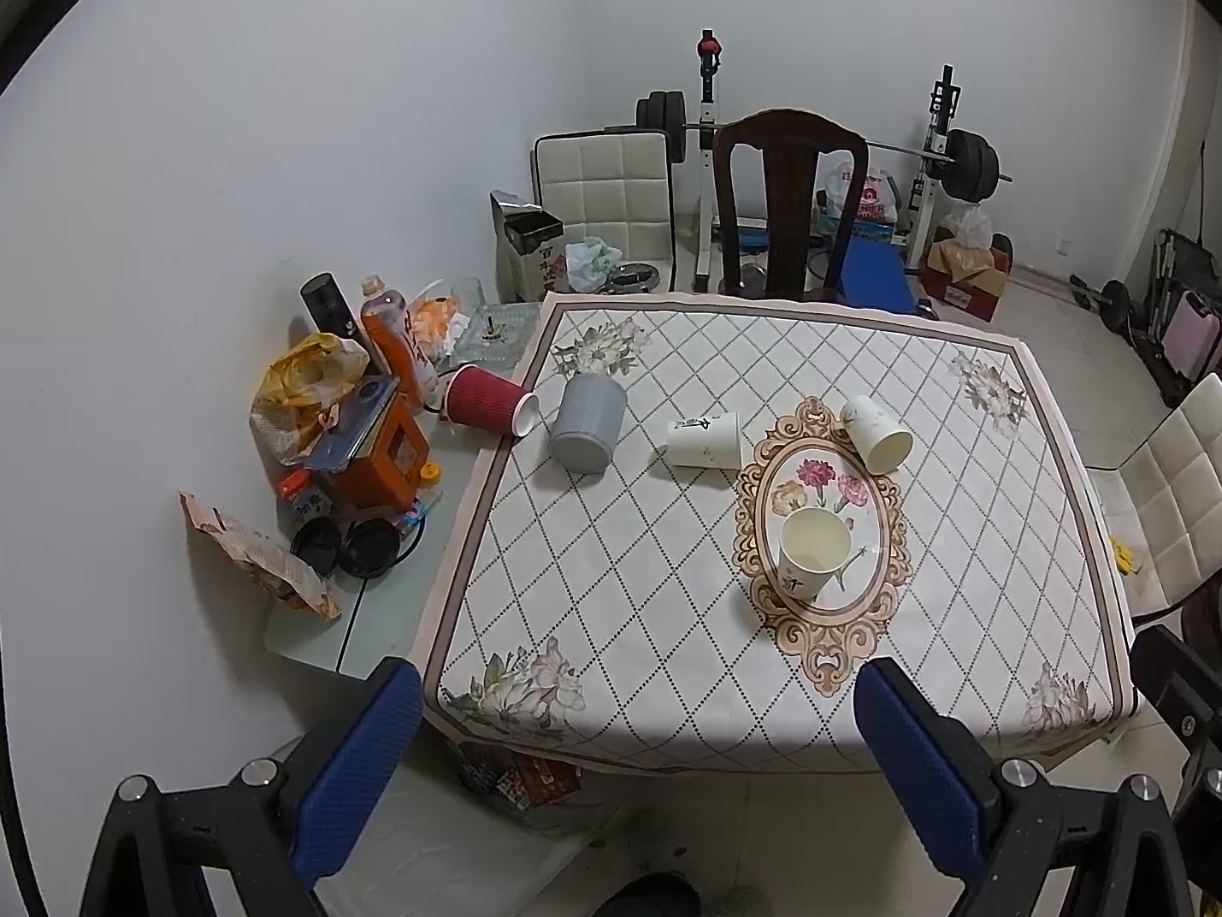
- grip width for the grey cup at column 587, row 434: 8.2 cm.
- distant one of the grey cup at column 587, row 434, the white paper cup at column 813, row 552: The grey cup.
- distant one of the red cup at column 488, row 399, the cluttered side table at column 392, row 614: The red cup.
